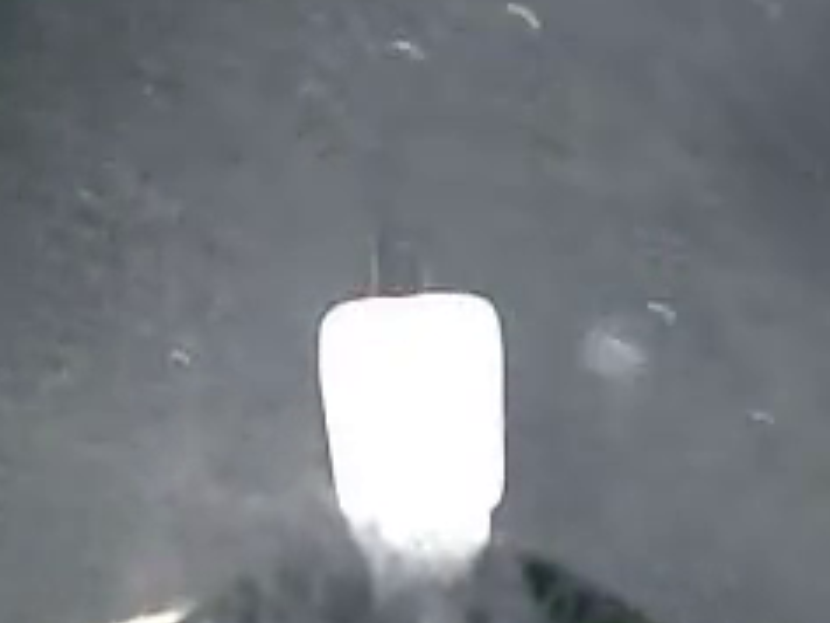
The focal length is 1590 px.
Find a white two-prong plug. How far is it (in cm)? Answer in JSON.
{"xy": [407, 418], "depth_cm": 12.6}
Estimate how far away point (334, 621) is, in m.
0.124
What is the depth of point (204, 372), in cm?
20.9
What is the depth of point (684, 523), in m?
0.216
